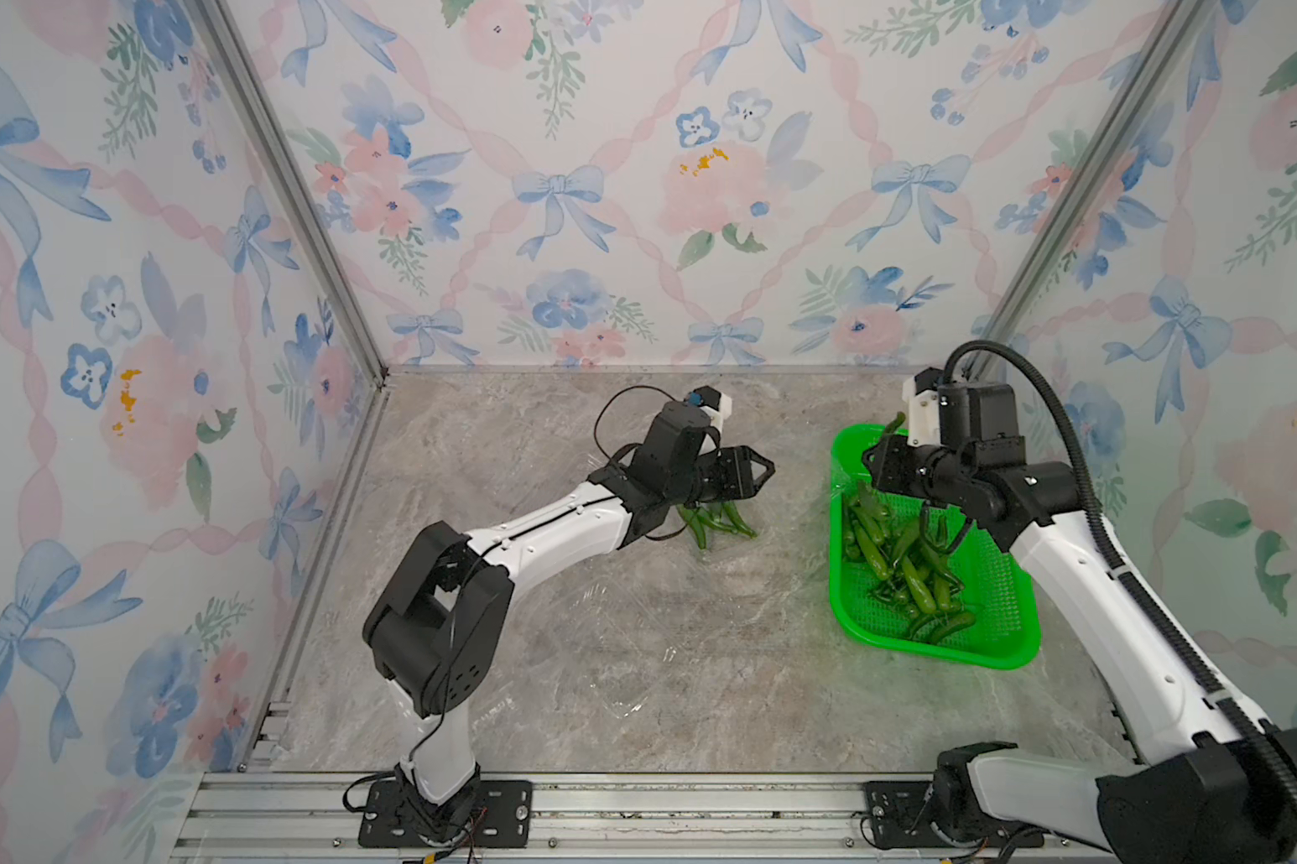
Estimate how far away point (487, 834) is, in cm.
74.4
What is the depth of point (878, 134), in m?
0.915
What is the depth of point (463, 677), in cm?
46.9
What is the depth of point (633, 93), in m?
0.874
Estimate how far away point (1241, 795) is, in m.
0.382
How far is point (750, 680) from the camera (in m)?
0.864
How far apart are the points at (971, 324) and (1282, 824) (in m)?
0.935
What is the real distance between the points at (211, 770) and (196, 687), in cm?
12.1
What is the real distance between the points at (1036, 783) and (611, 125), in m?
0.929
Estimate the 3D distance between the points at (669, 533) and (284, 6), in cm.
81.0
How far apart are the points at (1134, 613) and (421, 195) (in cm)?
101.5
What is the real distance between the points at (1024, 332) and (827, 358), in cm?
34.2
